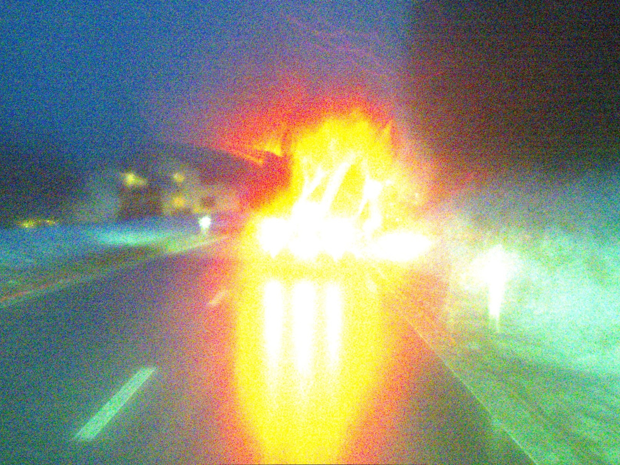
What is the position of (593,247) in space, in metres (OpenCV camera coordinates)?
(4.10, 0.21, 19.21)

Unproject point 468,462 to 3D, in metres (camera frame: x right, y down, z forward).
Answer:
(0.94, 1.36, 7.91)

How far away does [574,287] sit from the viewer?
1798 cm

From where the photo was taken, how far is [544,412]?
9445 millimetres

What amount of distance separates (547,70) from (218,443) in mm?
26791

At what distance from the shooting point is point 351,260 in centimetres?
2949

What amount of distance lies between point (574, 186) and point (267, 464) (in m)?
18.6

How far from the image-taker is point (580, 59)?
2946 cm

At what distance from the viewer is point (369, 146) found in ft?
213

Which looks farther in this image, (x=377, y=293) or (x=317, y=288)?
(x=377, y=293)

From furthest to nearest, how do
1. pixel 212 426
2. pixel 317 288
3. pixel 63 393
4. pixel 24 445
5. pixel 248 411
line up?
pixel 317 288, pixel 63 393, pixel 248 411, pixel 212 426, pixel 24 445

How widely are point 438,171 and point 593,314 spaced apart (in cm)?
4925

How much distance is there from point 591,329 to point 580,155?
1078 cm

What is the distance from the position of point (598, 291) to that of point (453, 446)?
8753mm

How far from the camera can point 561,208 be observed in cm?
2426

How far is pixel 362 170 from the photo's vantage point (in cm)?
6498

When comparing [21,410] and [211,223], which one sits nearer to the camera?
[21,410]

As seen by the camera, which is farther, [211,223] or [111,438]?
[211,223]

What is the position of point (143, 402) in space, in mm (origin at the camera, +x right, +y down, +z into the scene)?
(-1291, 1308, 10307)

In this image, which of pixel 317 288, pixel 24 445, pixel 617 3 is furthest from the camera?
pixel 317 288

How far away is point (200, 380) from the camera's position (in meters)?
11.7

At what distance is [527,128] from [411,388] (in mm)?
25189

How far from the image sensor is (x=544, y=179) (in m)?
31.7
